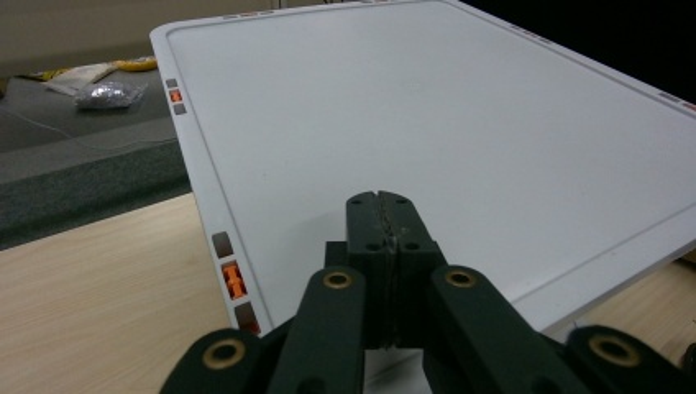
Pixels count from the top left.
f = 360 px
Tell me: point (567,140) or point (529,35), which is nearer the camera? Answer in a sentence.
The nearer to the camera, of point (567,140) and point (529,35), is point (567,140).
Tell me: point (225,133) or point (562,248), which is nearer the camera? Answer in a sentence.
The nearer to the camera, of point (225,133) and point (562,248), is point (562,248).
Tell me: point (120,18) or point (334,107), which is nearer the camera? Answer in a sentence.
The nearer to the camera, of point (120,18) and point (334,107), is point (334,107).
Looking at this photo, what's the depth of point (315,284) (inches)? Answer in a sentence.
Along the camera's viewing axis, point (315,284) is 2.7 in out.
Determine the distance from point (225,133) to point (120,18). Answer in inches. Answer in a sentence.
The straight-line distance between point (225,133) and point (120,18) is 54.1 in.
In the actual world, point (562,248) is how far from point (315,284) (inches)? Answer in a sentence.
The direct distance between point (562,248) and point (315,284) works out to 3.5 in.
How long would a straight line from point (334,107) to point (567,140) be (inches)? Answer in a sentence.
The actual distance between point (334,107) and point (567,140) is close to 4.2 in.
